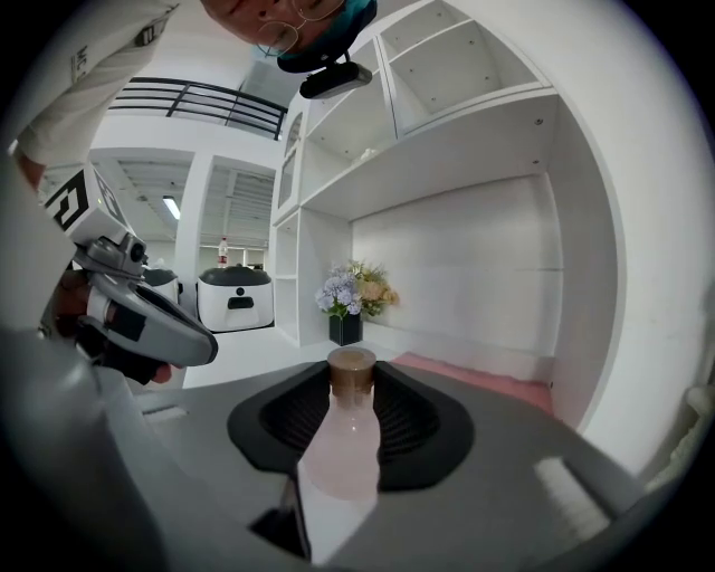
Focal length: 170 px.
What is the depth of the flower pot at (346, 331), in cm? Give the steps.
True size ~ 11.6 cm
Edges: (330, 330), (361, 330)
Apparent size = 361 - 330 = 31 px
Distance = focal length * true size / apparent size = 170 * 11.6 / 31 = 63.6 cm
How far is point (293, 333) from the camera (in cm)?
65.0
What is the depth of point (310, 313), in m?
0.586
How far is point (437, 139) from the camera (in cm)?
23.6
